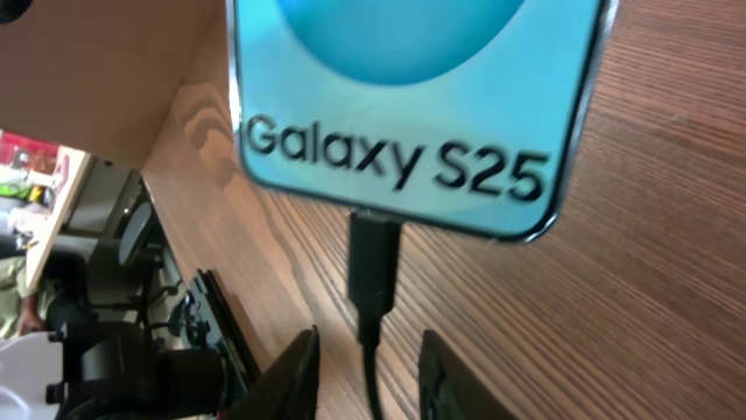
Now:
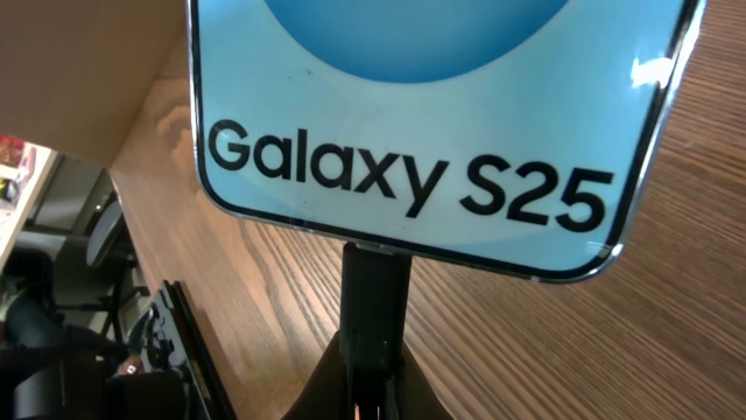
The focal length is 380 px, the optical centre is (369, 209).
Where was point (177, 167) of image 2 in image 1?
[205, 165]
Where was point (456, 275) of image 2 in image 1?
[467, 249]
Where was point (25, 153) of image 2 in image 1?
[58, 161]
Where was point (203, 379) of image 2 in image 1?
[238, 355]
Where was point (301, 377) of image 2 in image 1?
[327, 348]
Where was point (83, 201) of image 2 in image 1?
[112, 205]
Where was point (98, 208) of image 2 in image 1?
[126, 211]
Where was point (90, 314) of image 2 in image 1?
[121, 313]
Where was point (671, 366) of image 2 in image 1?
[660, 317]
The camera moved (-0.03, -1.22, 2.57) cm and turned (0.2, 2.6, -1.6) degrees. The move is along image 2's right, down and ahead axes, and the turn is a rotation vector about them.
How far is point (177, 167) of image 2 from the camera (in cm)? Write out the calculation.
Match in image 1: (205, 165)
Lens distortion: small
Corrected for the turn = (205, 165) rotated by (-0.2, -2.6, 1.6) degrees = (186, 161)
Disparity in x = 186 - 177 = 9 px, too small to triangulate
Estimated depth ≈ 52.8 cm
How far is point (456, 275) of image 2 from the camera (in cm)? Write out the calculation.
Match in image 1: (467, 249)
Lens distortion: small
Corrected for the turn = (467, 249) rotated by (-0.2, -2.6, 1.6) degrees = (448, 252)
Disparity in y = 252 - 275 = -23 px
Pixels from centre = 252 - 209 = 43 px
Depth = (focal length * move down - pixels from centre * move ahead) / disparity = (380 * (-1.22) - 43 * 2.57) / (-23) = (-463.6 - 110.51) / (-23) = -574.11 / (-23) = 25.0 cm
